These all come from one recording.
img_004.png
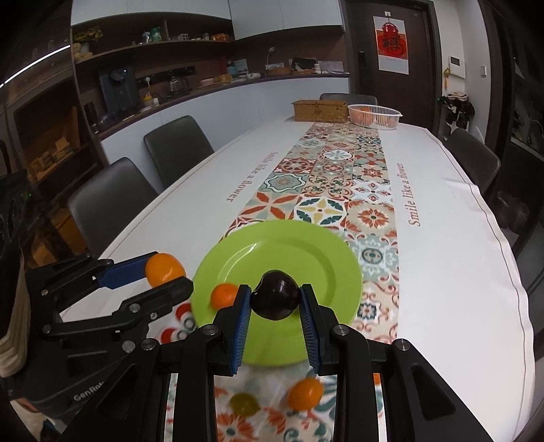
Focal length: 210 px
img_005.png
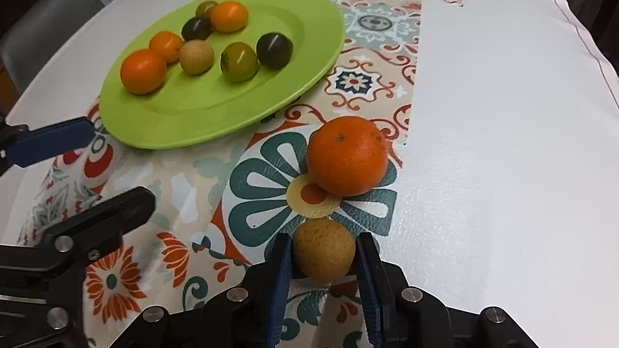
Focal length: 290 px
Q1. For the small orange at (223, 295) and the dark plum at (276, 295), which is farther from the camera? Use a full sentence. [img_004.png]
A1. Of the pair the small orange at (223, 295) and the dark plum at (276, 295), the one farther out is the small orange.

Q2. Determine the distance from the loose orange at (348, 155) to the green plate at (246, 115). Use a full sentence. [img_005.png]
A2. The green plate at (246, 115) lies at a distance from the loose orange at (348, 155) of about 6.8 centimetres.

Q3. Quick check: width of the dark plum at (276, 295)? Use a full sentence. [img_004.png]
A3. The estimated width of the dark plum at (276, 295) is 2.5 centimetres.

